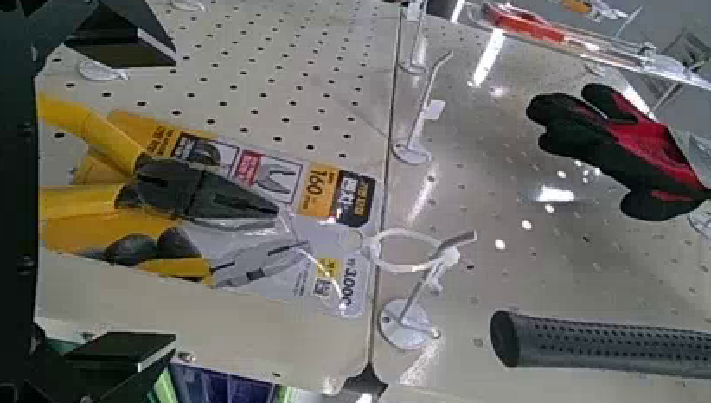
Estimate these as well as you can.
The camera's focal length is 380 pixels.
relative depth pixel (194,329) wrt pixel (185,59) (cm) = -17
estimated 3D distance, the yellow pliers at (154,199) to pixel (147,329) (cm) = 9
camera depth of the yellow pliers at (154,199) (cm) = 15
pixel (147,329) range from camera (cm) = 20
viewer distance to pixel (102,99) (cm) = 30
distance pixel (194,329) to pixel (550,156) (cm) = 38
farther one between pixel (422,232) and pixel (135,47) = pixel (422,232)
